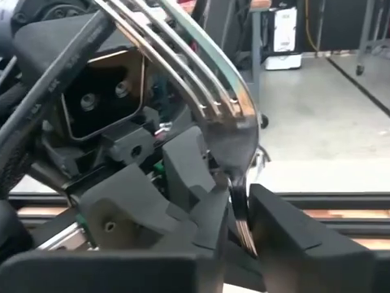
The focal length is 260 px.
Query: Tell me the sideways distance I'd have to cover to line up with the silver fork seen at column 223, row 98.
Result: left by 0.006 m
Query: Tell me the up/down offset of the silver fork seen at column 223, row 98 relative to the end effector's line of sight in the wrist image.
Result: up by 0.039 m
